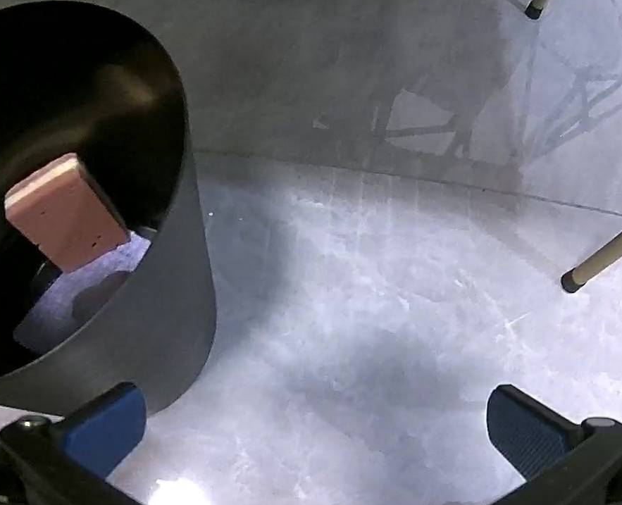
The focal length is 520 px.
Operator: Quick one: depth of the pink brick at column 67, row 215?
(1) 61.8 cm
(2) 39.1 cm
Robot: 2
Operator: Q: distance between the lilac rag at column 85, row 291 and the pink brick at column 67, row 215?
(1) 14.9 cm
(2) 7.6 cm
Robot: 2
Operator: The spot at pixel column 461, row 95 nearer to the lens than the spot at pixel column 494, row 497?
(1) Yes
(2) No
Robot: 2
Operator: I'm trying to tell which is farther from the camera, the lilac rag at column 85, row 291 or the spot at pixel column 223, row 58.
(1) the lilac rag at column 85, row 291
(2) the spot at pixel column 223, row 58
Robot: 2
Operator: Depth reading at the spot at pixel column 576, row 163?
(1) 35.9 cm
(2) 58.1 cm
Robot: 2
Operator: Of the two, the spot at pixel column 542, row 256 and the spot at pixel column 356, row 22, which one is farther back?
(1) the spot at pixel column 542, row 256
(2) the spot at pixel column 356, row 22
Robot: 2
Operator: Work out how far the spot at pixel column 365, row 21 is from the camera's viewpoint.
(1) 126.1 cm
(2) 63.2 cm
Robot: 2
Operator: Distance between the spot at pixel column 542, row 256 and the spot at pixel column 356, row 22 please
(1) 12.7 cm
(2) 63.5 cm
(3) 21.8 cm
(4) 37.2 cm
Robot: 4
